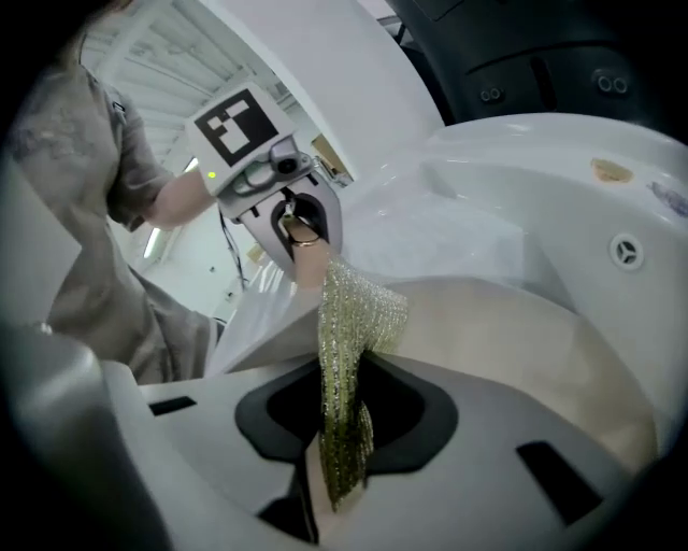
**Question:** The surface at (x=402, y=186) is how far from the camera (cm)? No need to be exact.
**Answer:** 26 centimeters.

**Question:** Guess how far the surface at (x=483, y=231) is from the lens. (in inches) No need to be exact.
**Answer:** 5 inches.

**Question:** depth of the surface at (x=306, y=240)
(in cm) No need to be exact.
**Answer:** 16 centimeters.

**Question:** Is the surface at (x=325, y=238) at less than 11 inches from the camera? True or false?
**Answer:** True.

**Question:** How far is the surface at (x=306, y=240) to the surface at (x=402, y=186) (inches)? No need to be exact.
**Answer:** 8 inches.

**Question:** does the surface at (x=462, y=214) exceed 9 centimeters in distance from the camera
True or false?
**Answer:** True.

